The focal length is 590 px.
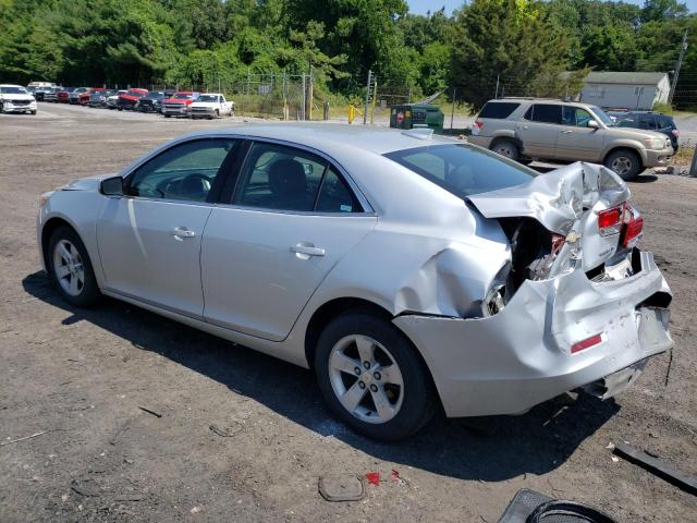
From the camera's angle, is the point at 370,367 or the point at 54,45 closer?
the point at 370,367

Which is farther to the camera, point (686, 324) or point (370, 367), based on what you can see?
point (686, 324)

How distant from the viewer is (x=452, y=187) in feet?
10.5

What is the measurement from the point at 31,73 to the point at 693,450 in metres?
90.8

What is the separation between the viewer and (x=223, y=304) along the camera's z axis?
376 cm

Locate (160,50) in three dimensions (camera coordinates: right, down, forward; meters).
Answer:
(-19.91, -22.33, 62.66)

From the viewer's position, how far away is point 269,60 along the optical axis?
58688mm

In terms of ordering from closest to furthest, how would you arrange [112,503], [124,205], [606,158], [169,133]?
[112,503], [124,205], [606,158], [169,133]

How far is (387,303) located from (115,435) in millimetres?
1670

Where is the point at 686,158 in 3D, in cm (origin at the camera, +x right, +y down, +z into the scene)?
(1154, -351, 2017)

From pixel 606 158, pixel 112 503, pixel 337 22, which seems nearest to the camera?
pixel 112 503

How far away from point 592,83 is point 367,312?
7713 cm

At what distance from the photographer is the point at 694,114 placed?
3731 cm

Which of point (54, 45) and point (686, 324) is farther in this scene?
point (54, 45)

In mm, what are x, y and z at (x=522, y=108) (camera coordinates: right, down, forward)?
(4650, -4096, 15828)

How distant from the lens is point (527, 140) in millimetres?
15602

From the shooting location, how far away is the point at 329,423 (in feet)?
11.2

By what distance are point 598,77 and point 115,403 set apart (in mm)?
79817

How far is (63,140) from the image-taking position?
20625mm

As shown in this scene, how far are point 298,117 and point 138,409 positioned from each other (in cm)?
4020

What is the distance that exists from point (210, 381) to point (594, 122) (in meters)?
13.6

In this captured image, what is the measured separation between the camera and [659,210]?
10.5 meters

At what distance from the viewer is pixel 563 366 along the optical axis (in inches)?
108
